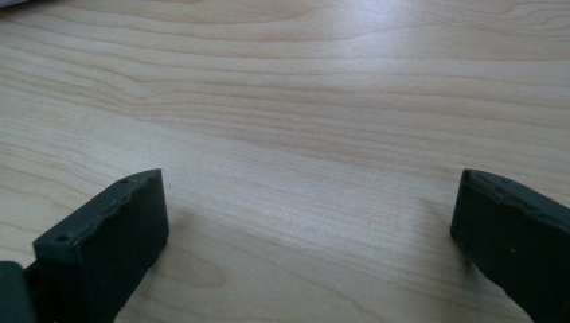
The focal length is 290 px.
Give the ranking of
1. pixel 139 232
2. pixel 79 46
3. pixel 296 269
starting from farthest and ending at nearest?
pixel 79 46 → pixel 296 269 → pixel 139 232

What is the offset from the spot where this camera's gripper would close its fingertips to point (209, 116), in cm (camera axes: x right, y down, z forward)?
(-3.9, -2.4, 0.4)

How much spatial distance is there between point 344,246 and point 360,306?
18mm

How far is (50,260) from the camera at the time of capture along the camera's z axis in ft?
0.172

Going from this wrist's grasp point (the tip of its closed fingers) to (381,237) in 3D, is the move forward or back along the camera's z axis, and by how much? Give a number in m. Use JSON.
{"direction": "back", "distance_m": 0.017}

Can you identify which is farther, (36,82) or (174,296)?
(36,82)

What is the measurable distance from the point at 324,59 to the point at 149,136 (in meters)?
0.080

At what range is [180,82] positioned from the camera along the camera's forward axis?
0.124 m

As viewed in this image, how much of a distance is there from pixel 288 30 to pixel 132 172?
0.094 meters

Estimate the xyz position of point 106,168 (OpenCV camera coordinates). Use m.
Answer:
(-0.065, 0.003, 0.106)

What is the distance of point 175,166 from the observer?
0.350 feet

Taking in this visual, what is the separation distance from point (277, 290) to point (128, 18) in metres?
0.143

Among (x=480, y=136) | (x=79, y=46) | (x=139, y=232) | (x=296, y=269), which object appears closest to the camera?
(x=139, y=232)

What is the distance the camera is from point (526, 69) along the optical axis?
0.419 feet

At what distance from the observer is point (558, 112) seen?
117mm

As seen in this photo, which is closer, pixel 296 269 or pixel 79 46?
pixel 296 269

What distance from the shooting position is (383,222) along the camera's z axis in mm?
98

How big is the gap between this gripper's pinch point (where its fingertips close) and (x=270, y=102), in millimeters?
34

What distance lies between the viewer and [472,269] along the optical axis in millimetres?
91

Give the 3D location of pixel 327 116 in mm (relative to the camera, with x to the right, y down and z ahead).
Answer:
(17, -18, 116)

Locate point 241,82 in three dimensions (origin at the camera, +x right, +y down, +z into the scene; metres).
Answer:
(-0.018, -0.033, 0.124)

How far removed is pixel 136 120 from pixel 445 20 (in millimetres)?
149

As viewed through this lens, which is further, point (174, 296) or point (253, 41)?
point (253, 41)

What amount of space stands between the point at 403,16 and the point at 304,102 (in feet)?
0.240

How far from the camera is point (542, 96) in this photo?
121mm

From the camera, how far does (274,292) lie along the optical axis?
0.289 ft

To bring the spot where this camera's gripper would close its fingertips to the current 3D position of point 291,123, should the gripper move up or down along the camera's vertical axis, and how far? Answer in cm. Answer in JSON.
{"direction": "up", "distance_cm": 2.1}
